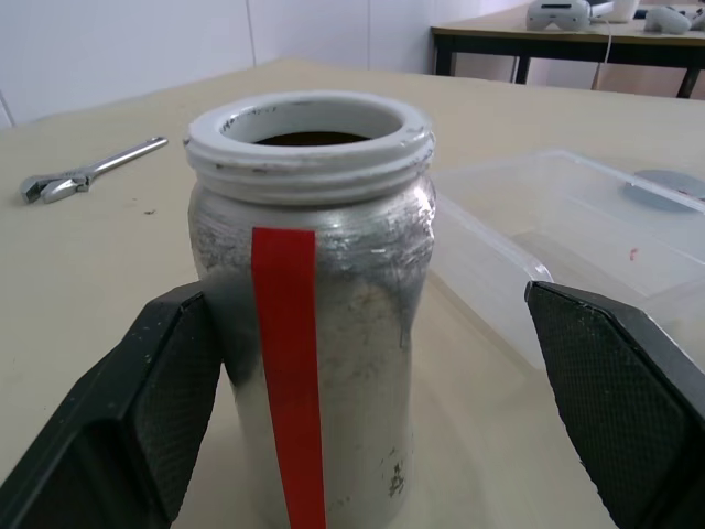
How far away does the surface at [603, 449] sit from the point where this was shot? Tell me briefly. Answer: About 7.1 cm from the camera.
How far is the surface at [650, 417] from me, looking through this camera? Tell me briefly. Answer: 6.1 cm, roughly.
Tell me the distance from the viewpoint to the surface at [236, 311]. Answer in a sentence. Answer: It's about 7.4 cm away.
Looking at this photo, what's the depth of the surface at [198, 393]? Answer in a sentence. Answer: The camera is 7.5 cm from the surface at [198, 393].
Compare the depth of the surface at [435, 33] and the surface at [324, 479]. Which is farther? Tell me briefly. Answer: The surface at [435, 33], I'd say.
